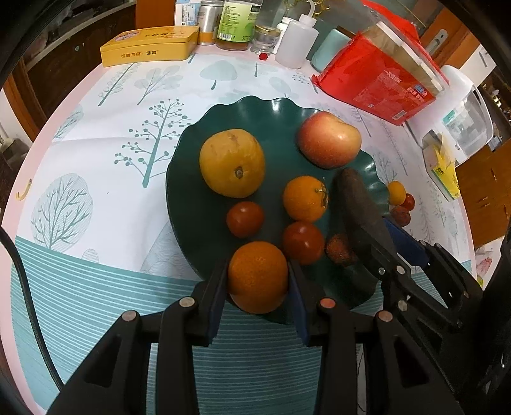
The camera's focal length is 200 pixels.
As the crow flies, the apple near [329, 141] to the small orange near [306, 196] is 6.7 cm.
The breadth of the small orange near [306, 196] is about 3.7 cm.
